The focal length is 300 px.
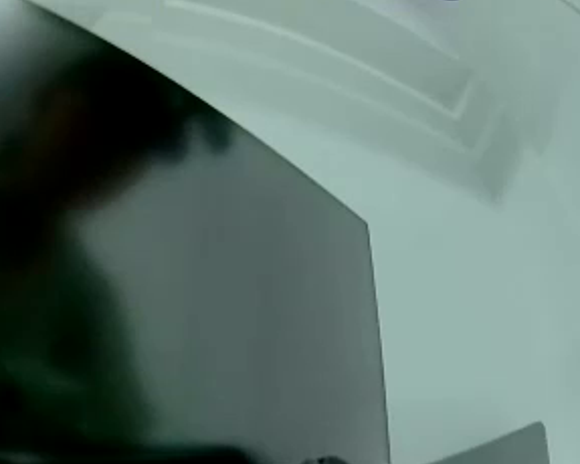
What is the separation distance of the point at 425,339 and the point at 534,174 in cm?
60.1

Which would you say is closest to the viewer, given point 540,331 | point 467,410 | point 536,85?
point 467,410

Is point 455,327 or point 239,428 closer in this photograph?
point 239,428

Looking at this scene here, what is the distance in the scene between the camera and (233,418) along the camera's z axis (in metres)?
0.11

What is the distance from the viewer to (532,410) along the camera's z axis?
415 mm

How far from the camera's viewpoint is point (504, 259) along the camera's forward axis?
24.03 inches

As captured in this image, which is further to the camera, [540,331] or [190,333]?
[540,331]

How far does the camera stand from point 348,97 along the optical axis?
2.126 ft

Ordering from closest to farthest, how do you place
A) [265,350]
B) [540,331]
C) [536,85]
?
1. [265,350]
2. [540,331]
3. [536,85]

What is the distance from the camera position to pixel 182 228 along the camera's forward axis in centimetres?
13.0

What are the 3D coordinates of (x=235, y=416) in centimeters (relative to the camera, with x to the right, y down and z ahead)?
(-2.4, 7.5, 11.0)

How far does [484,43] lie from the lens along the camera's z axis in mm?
824

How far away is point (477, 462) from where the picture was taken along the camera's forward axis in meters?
0.27

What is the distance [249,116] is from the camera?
0.51m

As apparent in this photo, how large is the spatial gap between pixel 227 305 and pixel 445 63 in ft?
3.28

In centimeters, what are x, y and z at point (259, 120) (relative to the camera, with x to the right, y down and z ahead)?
(-5.0, -18.6, 51.0)

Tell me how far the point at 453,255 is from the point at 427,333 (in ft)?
0.63

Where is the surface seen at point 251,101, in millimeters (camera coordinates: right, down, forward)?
(-66, -224, 525)

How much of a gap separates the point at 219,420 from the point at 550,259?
820 millimetres

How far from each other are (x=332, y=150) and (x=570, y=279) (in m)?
0.62

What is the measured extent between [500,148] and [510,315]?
497 millimetres

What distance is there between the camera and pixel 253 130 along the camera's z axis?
0.49m

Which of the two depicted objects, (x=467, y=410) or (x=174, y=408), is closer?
(x=174, y=408)
